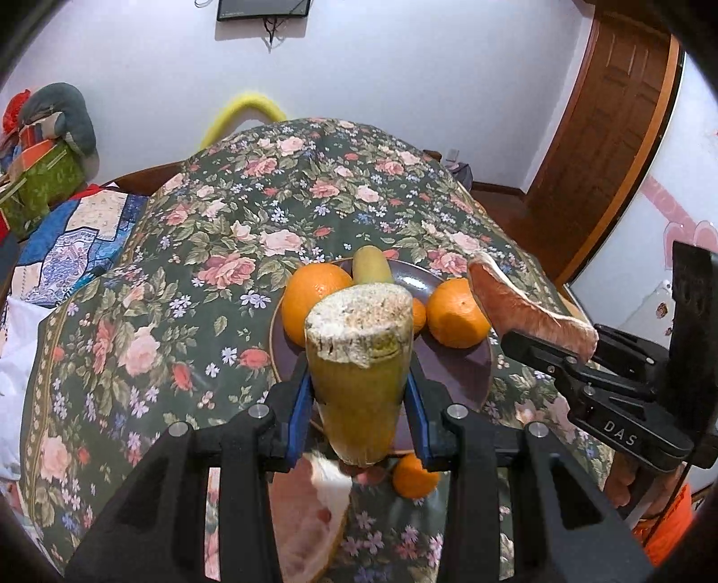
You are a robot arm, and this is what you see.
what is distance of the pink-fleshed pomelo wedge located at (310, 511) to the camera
4.9 inches

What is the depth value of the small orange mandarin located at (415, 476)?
5.6 inches

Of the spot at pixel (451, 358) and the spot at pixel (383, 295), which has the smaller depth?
the spot at pixel (383, 295)

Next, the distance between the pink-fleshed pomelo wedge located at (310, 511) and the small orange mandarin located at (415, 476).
2.7 inches

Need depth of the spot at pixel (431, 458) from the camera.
2.5 inches

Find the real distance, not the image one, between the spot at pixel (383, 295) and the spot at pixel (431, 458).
2.3 inches

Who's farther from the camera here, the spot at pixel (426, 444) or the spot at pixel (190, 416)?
the spot at pixel (190, 416)

